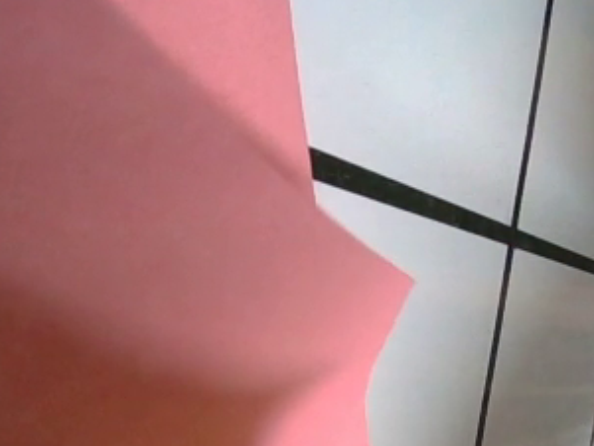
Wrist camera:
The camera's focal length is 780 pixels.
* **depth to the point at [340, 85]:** 10.7 cm.
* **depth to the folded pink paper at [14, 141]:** 6.6 cm.
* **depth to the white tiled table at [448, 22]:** 13.2 cm.
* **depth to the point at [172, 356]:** 8.5 cm.
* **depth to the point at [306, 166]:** 10.3 cm.
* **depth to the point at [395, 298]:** 12.7 cm.
